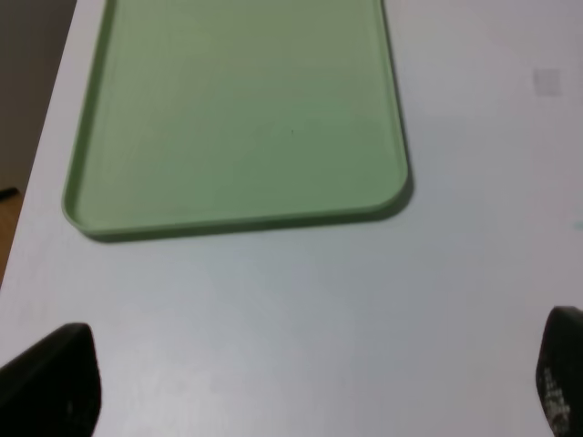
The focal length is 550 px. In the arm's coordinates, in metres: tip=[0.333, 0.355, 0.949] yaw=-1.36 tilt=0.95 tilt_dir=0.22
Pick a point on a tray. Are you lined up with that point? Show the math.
Tray: at (237, 118)
Going straight down, the gripper lands: below the image
Offset right in the image ≈ -0.054 m
Offset up in the image ≈ 0.270 m
Image right, in the arm's axes = (cos(yaw), sin(yaw)) = (cos(-1.36), sin(-1.36)) = (0.209, -0.978)
Image up, in the arm's axes = (-sin(yaw), cos(yaw)) = (0.978, 0.209)
Move = offset right × image right + offset up × image up = -0.054 × (0.209, -0.978) + 0.270 × (0.978, 0.209) = (0.253, 0.109) m
Goal = tip + move = (0.333, 0.355) + (0.253, 0.109) = (0.586, 0.464) m
Length of the move = √(0.253² + 0.109²) = 0.275 m
Lined up (within 0.02 m)? 0.275 ≥ 0.02, so no
